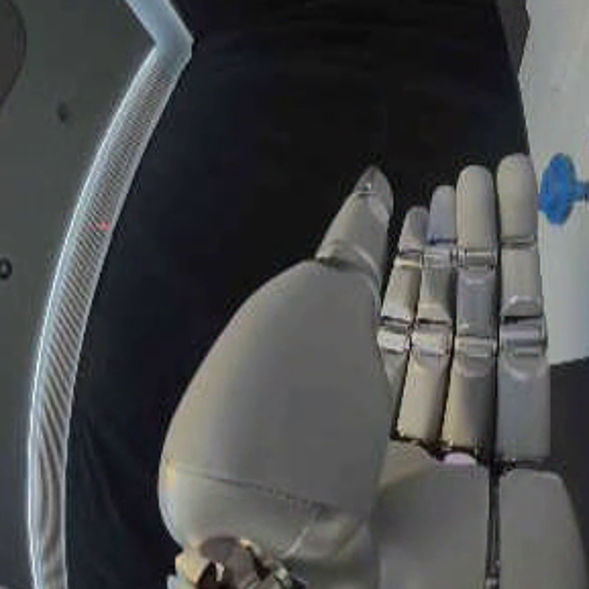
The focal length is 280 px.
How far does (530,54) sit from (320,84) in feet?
2.37

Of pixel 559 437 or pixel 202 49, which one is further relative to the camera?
pixel 202 49

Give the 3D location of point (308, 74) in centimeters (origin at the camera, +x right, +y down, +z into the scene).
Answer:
(3.2, -62.7, 86.1)

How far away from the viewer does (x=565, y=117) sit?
152mm

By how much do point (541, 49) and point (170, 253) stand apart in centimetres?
103.9

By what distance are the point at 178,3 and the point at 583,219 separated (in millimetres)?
1948

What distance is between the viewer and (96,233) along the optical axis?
3.707ft

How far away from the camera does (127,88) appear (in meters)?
1.14

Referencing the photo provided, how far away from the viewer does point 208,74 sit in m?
1.18

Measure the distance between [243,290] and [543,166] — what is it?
687 mm

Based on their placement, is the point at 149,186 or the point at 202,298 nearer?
the point at 202,298

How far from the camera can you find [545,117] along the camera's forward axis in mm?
197

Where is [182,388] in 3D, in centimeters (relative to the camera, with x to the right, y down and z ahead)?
(-32.9, 21.7, 76.4)

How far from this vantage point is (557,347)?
0.18m

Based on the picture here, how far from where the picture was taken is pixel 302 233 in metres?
0.71

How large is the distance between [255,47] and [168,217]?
0.73 m

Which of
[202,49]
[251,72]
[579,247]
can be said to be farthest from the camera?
[202,49]

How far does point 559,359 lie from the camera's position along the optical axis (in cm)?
17.5

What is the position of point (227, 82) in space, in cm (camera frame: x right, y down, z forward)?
(-32.3, -74.3, 107.8)

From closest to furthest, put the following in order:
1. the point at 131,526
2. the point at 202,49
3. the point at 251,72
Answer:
the point at 131,526
the point at 251,72
the point at 202,49

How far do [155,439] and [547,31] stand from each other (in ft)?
3.64

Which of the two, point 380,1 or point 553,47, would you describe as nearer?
point 553,47

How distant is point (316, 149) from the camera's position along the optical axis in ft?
2.48
